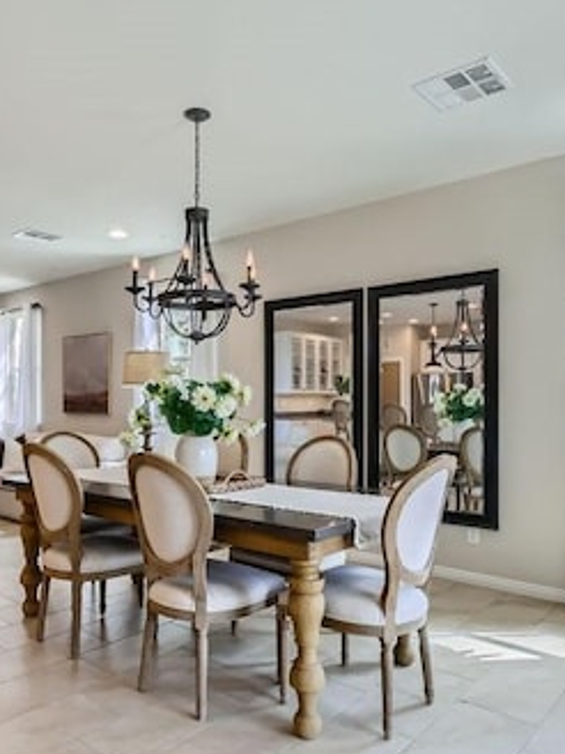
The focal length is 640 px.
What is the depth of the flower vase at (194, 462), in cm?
325.0
